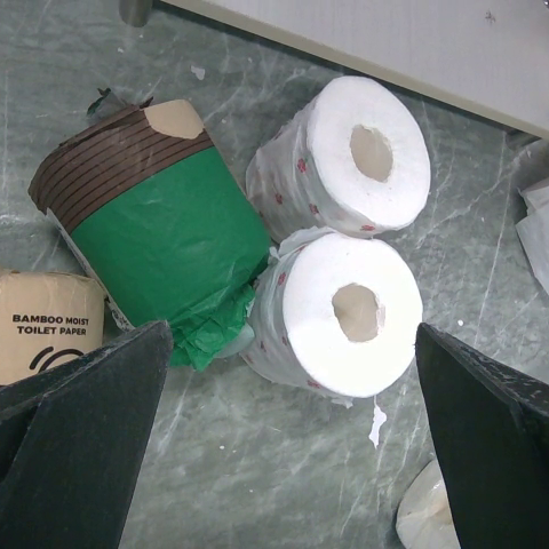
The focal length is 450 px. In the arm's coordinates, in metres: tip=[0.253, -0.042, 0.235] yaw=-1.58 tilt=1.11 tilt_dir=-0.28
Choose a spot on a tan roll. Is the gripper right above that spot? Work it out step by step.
Tan roll: pixel (13, 332)
Where the gripper would land: (202, 343)
Offset right in the image ≈ -0.097 m
Offset up in the image ≈ 0.003 m
Image right, in the arm's axes = (cos(yaw), sin(yaw)) = (cos(-1.58), sin(-1.58)) = (-0.009, -1.000)
Image up, in the arm's axes = (-sin(yaw), cos(yaw)) = (1.000, -0.009)
Move = offset right × image right + offset up × image up = -0.097 × (-0.009, -1.000) + 0.003 × (1.000, -0.009) = (0.004, 0.097) m
Goal = tip + move = (0.253, -0.042) + (0.004, 0.097) = (0.257, 0.055) m
Length of the move = √(0.004² + 0.097²) = 0.097 m
Lined up (within 0.02 m)? 0.097 ≥ 0.02, so no
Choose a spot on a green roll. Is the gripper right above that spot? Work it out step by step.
Green roll: pixel (154, 235)
Where the gripper would land: (202, 343)
Offset right in the image ≈ -0.034 m
Offset up in the image ≈ 0.061 m
Image right, in the arm's axes = (cos(yaw), sin(yaw)) = (cos(-1.58), sin(-1.58)) = (-0.009, -1.000)
Image up, in the arm's axes = (-sin(yaw), cos(yaw)) = (1.000, -0.009)
Move = offset right × image right + offset up × image up = -0.034 × (-0.009, -1.000) + 0.061 × (1.000, -0.009) = (0.061, 0.033) m
Goal = tip + move = (0.253, -0.042) + (0.061, 0.033) = (0.314, -0.009) m
Length of the move = √(0.061² + 0.033²) = 0.069 m
Lined up (within 0.02 m)? 0.069 ≥ 0.02, so no
